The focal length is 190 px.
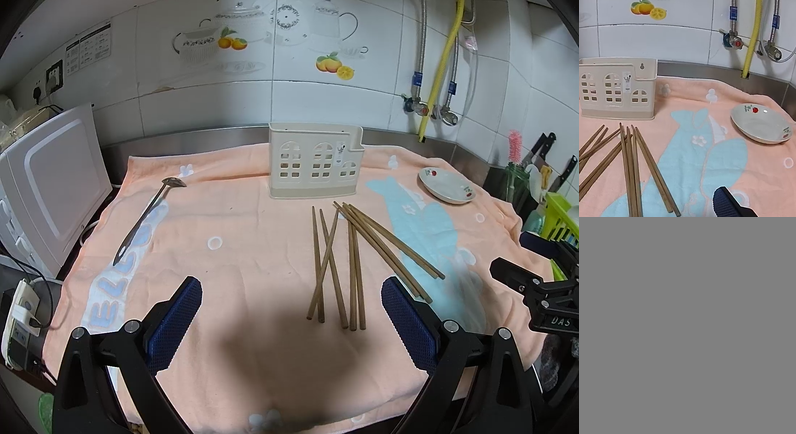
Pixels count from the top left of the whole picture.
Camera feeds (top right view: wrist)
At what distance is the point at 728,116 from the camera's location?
528 mm

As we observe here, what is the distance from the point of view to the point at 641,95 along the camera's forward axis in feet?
1.379

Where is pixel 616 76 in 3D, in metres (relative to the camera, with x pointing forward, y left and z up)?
(0.385, 0.153, 0.074)

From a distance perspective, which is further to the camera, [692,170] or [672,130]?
[672,130]

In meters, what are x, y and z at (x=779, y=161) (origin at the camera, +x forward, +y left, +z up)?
(0.382, -0.221, -0.108)

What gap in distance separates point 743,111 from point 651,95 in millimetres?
274

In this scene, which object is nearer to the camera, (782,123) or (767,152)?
(767,152)

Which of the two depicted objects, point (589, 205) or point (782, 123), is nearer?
point (589, 205)

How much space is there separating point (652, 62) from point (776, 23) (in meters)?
0.384

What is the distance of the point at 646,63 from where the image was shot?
44.3cm

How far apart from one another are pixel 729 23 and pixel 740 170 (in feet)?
1.322

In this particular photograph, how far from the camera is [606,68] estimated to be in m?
0.372

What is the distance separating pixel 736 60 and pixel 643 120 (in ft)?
1.132

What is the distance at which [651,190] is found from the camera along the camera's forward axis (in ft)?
0.895

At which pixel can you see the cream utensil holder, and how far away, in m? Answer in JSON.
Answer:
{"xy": [616, 89], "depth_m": 0.399}

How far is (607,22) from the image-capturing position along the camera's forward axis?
466 mm

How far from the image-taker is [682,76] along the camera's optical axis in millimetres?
546

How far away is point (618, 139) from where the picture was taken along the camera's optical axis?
370 mm
